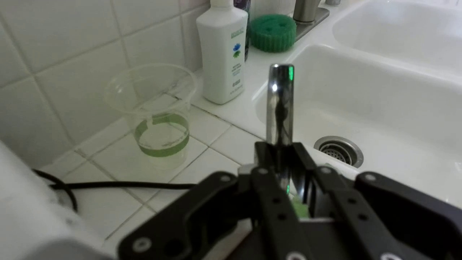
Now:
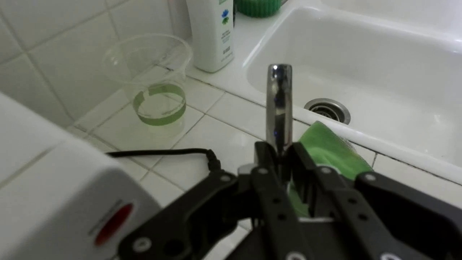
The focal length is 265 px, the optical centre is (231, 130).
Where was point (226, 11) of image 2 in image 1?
[238, 44]
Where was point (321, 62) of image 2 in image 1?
[333, 99]
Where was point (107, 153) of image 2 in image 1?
[103, 182]
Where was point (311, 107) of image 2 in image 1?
[322, 144]
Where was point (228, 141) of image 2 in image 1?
hidden
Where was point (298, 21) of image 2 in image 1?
[312, 58]
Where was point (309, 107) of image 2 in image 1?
[320, 145]
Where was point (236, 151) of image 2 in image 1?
hidden
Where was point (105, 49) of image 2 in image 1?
[114, 76]
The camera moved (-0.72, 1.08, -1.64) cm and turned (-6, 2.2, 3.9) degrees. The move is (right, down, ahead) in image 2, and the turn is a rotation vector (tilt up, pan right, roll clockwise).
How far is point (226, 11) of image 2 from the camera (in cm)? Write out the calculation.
Match in image 1: (238, 44)
Lens distortion: small
Without the rotation = (238, 44) rotated by (6, -2.2, -3.9) degrees = (221, 12)
Disparity in x = 221 - 226 = -5 px, too small to triangulate
Estimated depth ≈ 38.7 cm
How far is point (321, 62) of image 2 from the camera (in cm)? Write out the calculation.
Match in image 1: (333, 99)
Lens distortion: small
Without the rotation = (333, 99) rotated by (6, -2.2, -3.9) degrees = (320, 64)
Disparity in y = 64 - 62 = 2 px, too small to triangulate
Estimated depth ≈ 71.8 cm
